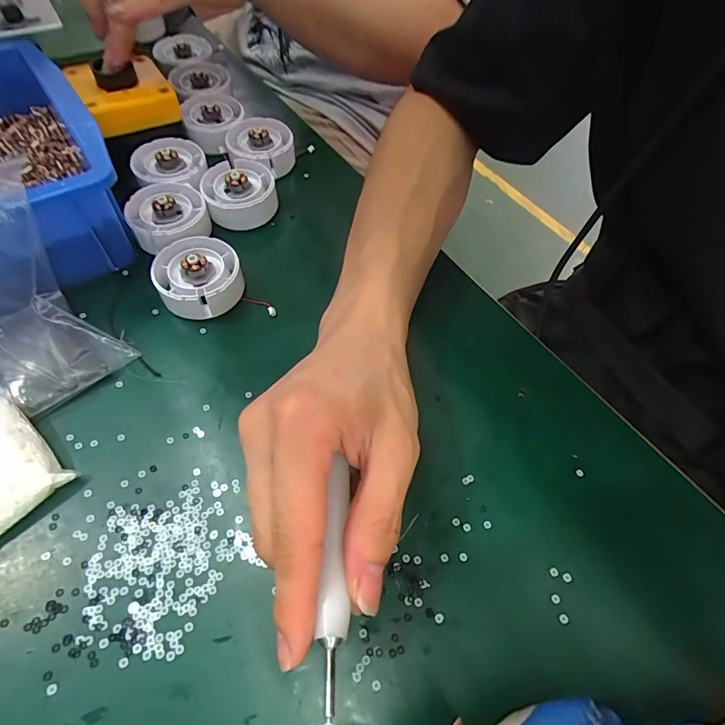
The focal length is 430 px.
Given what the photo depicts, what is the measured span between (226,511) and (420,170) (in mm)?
240

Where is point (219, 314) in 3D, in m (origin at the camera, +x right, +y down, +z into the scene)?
(-0.094, -0.032, 0.282)

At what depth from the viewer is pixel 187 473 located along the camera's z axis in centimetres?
22.9

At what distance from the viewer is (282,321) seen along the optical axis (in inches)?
11.22

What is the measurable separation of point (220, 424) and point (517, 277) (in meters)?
1.196

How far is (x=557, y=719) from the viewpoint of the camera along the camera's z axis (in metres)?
0.150

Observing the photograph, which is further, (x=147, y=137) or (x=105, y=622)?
(x=147, y=137)

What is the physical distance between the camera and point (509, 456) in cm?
24.5

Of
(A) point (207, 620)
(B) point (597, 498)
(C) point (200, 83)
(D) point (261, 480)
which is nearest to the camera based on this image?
(D) point (261, 480)

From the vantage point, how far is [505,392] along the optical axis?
268mm

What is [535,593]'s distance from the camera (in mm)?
210

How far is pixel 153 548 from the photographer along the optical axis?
20.9 centimetres

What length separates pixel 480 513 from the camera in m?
0.228

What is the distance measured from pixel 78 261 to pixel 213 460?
0.157 m

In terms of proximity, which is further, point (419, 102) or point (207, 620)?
point (419, 102)

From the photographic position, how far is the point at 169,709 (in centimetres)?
17.9

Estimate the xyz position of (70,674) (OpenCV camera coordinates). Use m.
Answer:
(-0.124, 0.133, 0.182)

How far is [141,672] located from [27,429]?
0.131 meters

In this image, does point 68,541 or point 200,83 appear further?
point 200,83

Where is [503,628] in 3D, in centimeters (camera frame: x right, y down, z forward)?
(6.7, 12.6, 20.3)

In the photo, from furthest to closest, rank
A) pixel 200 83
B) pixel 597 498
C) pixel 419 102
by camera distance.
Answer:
pixel 200 83, pixel 419 102, pixel 597 498

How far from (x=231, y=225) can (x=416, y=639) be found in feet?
0.941

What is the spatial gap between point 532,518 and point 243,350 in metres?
0.194
